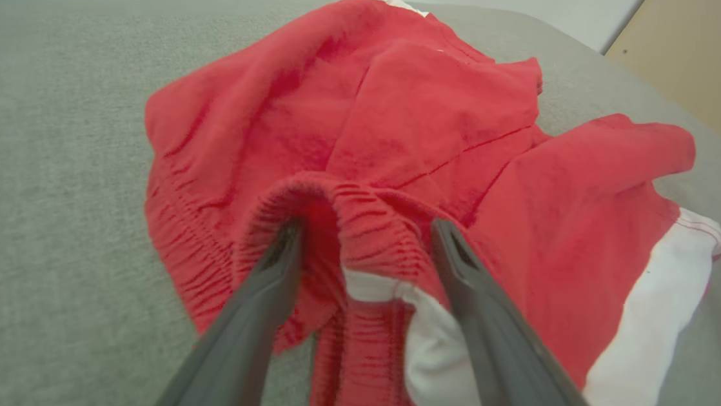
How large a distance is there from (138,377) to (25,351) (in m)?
0.033

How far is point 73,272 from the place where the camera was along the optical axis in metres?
0.097

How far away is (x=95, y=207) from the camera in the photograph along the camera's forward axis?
0.367ft

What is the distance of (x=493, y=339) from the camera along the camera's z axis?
6.7cm

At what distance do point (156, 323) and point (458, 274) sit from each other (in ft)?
0.308

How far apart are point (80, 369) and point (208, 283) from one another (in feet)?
0.135

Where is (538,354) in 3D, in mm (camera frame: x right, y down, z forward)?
(36, 31, 61)

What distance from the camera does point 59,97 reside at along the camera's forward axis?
0.143 meters

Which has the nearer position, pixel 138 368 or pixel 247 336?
pixel 247 336

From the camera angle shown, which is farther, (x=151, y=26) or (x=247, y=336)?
(x=151, y=26)

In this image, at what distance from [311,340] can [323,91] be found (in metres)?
0.110

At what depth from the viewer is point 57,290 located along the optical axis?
92 mm

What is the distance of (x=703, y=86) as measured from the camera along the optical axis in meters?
0.906

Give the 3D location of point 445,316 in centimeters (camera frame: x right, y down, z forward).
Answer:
(2.3, 3.1, 8.2)

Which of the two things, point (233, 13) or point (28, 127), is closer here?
point (28, 127)

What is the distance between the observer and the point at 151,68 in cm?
17.6

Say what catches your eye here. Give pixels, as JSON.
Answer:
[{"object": "gathered elastic waistband", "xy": [357, 206]}]

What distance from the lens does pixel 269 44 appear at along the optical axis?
148 millimetres
